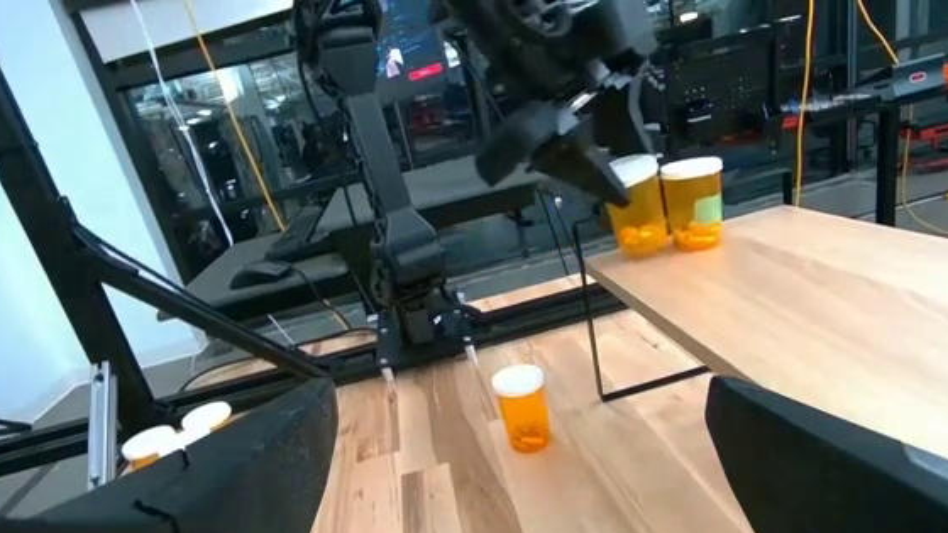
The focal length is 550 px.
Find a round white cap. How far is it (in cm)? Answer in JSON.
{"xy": [633, 168], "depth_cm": 42.6}
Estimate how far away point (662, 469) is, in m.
0.422
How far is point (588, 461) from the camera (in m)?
0.452
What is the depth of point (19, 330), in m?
2.810
